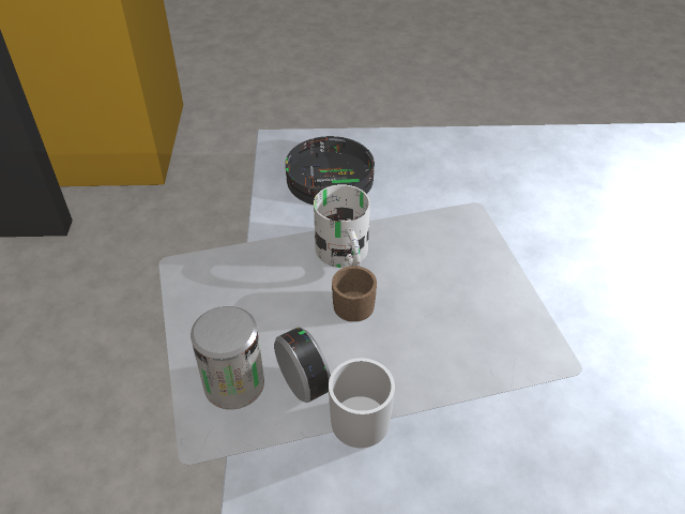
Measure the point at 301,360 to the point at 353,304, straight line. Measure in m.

0.140

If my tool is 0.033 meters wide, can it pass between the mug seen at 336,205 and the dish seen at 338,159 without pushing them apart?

Yes.

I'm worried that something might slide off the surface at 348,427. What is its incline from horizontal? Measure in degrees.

88

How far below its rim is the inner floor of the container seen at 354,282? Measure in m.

0.045

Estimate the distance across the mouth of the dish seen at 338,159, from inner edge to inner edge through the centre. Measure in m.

0.137

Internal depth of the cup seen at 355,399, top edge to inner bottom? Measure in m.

0.069

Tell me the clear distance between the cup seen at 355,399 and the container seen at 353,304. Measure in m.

0.112

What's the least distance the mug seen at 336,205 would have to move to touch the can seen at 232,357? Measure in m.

0.184

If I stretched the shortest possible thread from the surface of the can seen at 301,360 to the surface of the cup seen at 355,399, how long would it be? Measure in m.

0.005

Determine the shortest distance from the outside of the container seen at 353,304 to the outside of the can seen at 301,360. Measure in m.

0.080

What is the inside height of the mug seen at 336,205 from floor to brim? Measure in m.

0.086

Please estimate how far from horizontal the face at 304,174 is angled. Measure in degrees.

0

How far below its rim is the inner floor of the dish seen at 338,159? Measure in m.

0.029

